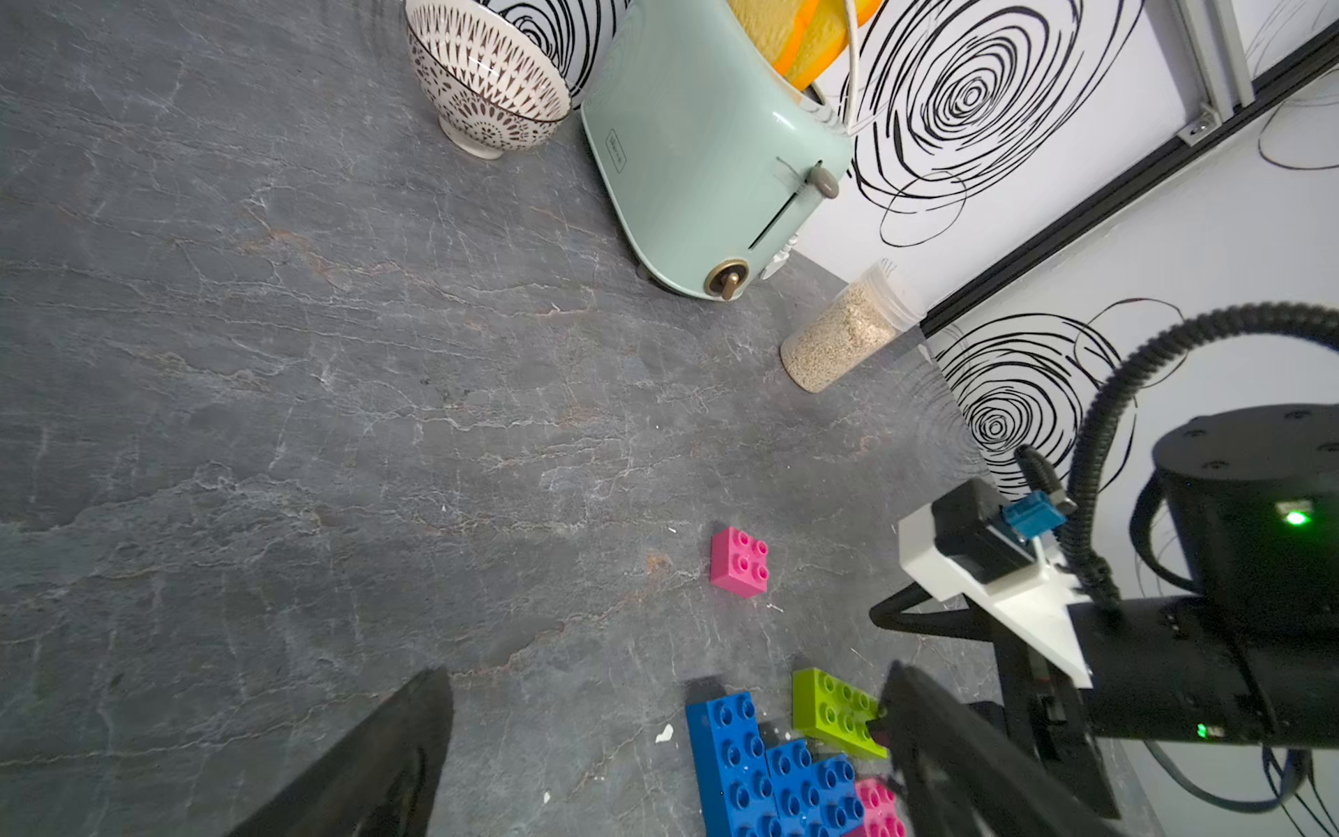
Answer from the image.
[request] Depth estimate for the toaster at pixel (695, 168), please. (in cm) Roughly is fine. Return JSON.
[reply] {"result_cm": 34}
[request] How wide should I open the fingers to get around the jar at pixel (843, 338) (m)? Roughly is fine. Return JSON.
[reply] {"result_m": 0.06}
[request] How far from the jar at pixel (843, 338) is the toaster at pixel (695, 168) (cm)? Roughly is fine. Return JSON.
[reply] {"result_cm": 20}
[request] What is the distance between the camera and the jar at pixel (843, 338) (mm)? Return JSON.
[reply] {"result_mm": 438}
